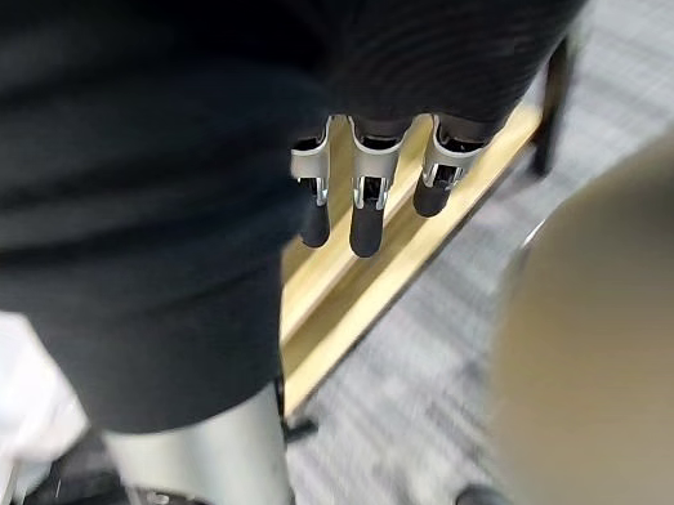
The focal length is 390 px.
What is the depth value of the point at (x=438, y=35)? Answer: 6.0 cm.
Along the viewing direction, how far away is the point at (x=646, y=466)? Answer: 8.3 cm.
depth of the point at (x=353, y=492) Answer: 54.7 cm.
